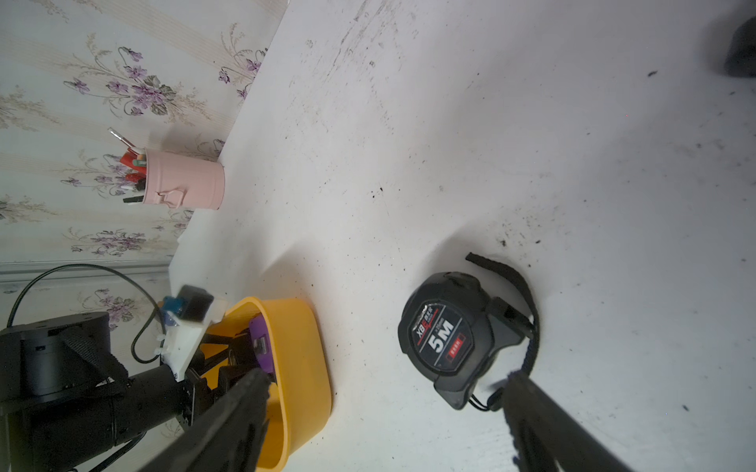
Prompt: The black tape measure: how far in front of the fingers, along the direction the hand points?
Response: 6.2 cm.

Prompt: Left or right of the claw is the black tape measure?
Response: Right.

